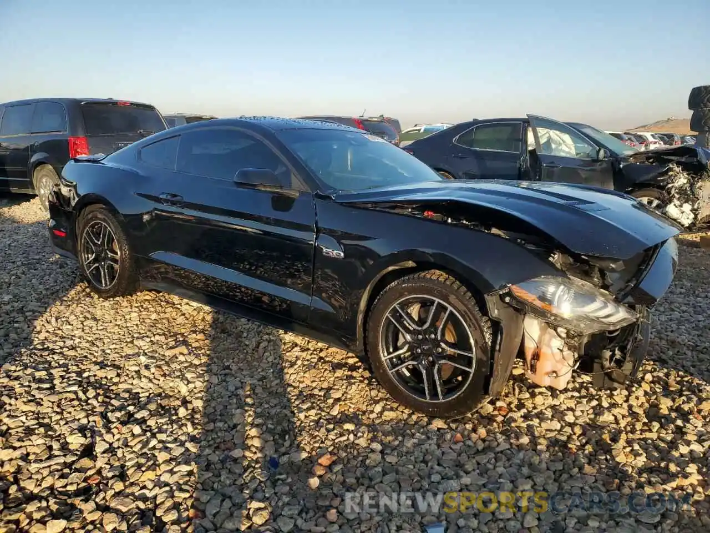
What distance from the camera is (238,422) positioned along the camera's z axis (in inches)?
102

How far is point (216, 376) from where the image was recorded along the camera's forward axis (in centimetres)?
306

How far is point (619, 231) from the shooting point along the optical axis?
237 cm

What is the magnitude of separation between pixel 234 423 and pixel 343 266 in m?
1.02

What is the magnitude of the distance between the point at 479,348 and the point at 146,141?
125 inches

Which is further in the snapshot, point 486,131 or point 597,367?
point 486,131

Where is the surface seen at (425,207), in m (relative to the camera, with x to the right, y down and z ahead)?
(0.37, -0.31, 2.59)

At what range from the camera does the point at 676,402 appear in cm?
275

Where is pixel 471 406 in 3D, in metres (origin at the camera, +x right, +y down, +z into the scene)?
(0.59, 0.71, 2.47)

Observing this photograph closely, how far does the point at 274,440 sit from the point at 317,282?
0.90 m

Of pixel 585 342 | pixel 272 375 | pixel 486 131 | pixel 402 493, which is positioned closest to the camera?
pixel 402 493

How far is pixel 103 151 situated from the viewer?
24.0 ft

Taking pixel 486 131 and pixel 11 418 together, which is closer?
pixel 11 418

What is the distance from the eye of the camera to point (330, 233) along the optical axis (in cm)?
279

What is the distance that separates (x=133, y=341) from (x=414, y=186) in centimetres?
225

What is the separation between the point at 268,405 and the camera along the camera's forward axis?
2764 millimetres

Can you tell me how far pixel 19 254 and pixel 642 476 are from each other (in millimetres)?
6368

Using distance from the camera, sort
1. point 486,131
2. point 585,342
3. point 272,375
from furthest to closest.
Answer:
point 486,131
point 272,375
point 585,342

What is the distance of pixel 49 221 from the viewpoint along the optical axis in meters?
4.56

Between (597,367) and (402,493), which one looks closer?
(402,493)

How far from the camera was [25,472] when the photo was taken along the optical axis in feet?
7.20

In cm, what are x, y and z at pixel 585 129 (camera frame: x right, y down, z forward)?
(348, -207, 738)

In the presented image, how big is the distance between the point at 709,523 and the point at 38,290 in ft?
16.5
